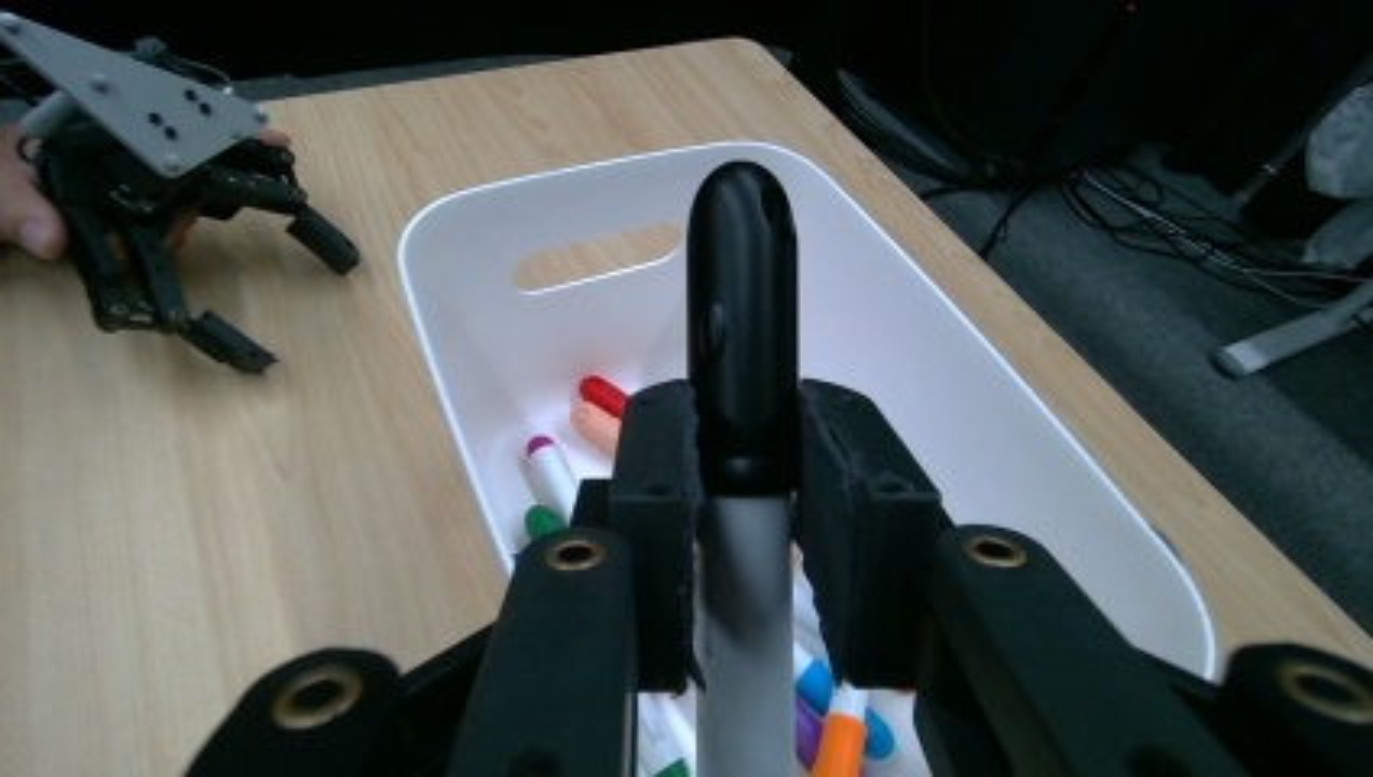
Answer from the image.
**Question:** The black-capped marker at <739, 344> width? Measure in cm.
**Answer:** About 1.6 cm.

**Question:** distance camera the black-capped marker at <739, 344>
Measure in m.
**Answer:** Looks like 0.097 m.

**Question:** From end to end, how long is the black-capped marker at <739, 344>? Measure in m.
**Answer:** My estimate is 0.047 m.

